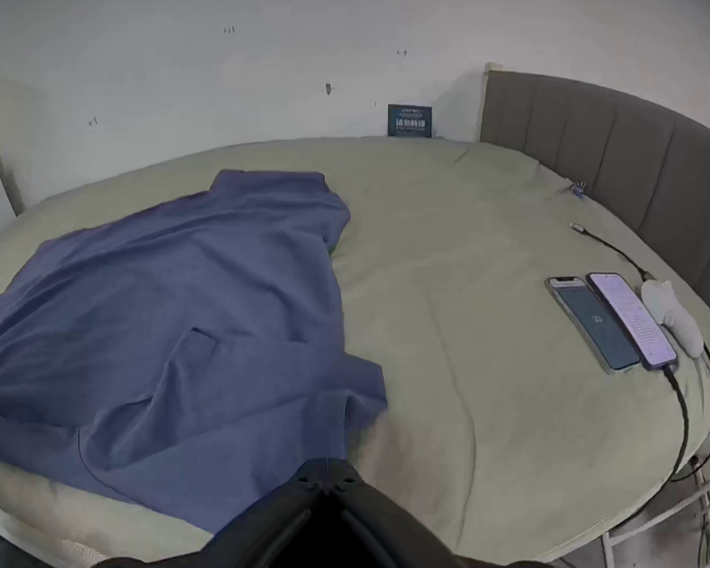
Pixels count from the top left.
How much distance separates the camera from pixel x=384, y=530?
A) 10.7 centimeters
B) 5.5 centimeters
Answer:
B
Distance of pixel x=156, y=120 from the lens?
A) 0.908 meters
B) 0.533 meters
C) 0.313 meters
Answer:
A
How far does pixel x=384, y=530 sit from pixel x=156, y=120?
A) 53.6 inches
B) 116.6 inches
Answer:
A
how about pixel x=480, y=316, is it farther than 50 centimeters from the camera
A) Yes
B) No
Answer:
B
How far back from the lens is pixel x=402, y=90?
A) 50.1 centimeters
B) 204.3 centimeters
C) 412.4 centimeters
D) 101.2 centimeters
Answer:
D
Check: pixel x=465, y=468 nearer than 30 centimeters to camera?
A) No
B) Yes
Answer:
B
